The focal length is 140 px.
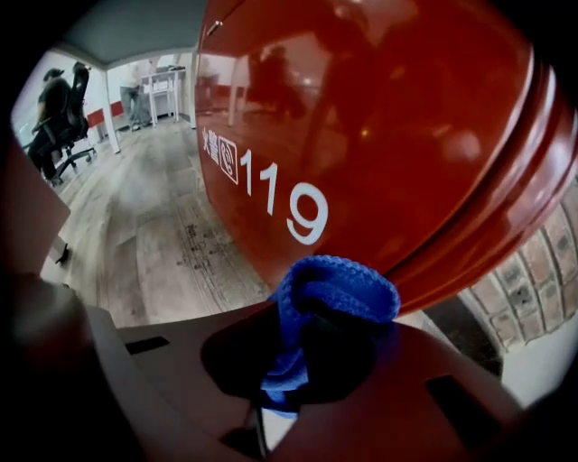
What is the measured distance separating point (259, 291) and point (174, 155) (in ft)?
2.475

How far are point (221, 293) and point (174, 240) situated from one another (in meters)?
0.151

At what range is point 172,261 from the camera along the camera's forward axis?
0.192 meters

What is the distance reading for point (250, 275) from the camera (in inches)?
8.20

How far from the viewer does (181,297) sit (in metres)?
0.161

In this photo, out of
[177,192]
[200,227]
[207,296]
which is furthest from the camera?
[177,192]

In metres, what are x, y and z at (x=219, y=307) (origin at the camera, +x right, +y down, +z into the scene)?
(-0.105, 0.106, 0.167)

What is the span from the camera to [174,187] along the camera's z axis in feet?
1.081

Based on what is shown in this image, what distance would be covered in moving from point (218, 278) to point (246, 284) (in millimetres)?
46

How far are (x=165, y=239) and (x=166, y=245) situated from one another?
0.018 metres

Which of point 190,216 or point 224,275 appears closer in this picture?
point 224,275

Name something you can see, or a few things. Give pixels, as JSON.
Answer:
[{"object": "blue knitted cloth", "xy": [335, 288]}]

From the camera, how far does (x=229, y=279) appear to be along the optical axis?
19.7 cm

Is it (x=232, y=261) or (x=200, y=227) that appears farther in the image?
(x=200, y=227)

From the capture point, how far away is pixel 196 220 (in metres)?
0.261

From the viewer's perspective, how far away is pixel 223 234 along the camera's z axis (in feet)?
0.823

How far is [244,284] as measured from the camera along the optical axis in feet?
0.644

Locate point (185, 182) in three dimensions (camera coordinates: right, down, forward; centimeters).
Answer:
(-33.5, -15.7, 35.0)
